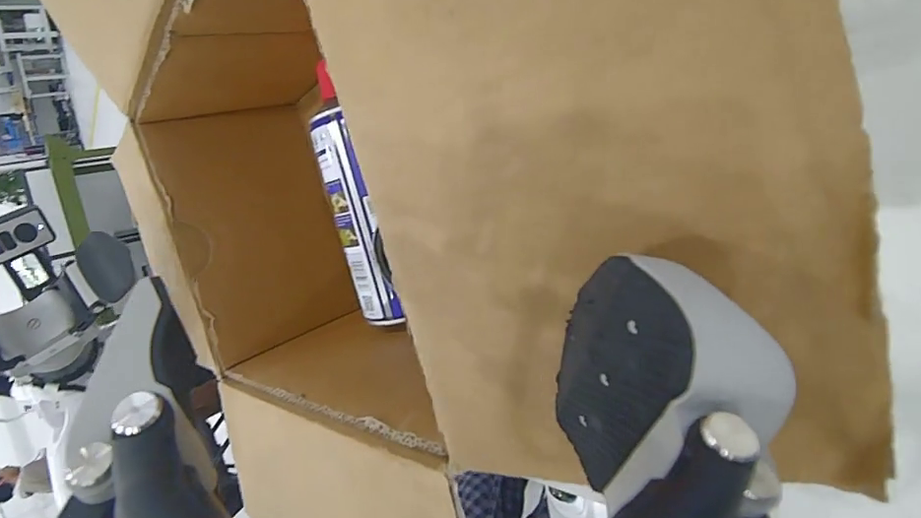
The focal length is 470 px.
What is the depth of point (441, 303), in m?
0.15
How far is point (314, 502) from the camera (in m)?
0.27
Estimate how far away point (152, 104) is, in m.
0.34
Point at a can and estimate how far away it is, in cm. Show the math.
Position in the image: (353, 213)
Edges: (322, 112), (386, 326)
Apparent span = √((386 - 322)² + (326 - 112)²) = 223 px
Real span ≈ 16.0 cm
Depth = focal length × real span / apparent span = 470 × 16.0 / 223 = 33.7 cm
